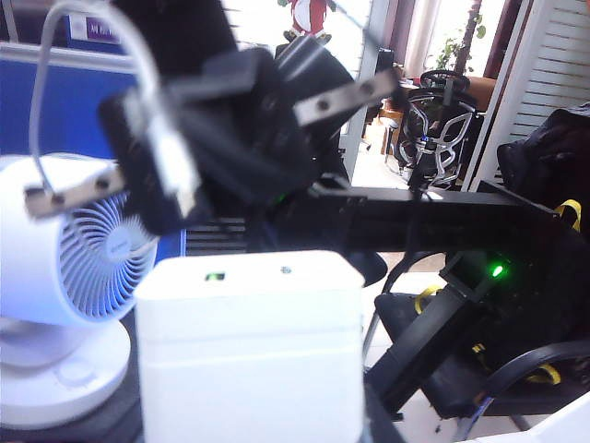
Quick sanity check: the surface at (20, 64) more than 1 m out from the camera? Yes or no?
No.
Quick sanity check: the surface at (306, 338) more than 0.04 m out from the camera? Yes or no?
Yes.
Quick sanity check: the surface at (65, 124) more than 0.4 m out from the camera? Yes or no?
Yes.
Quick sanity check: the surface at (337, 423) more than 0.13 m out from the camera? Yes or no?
No.
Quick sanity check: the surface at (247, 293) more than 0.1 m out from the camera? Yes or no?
No.
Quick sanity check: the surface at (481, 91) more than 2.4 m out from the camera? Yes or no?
No.
